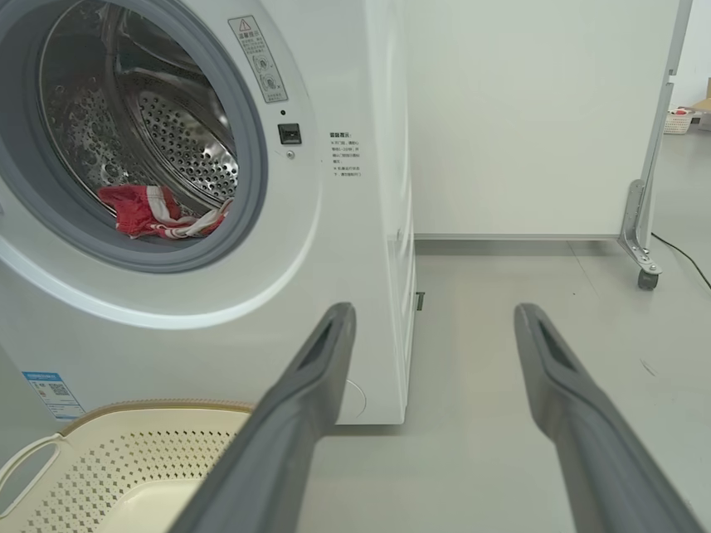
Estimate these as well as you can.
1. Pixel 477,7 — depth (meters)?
About 0.795 meters.
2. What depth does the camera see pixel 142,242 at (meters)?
About 0.560 meters.
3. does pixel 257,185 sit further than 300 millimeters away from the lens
Yes.
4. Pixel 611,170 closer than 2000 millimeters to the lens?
Yes.
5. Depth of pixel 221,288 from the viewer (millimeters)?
About 534 millimeters.
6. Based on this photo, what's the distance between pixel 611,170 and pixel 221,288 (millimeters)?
About 897 millimeters.
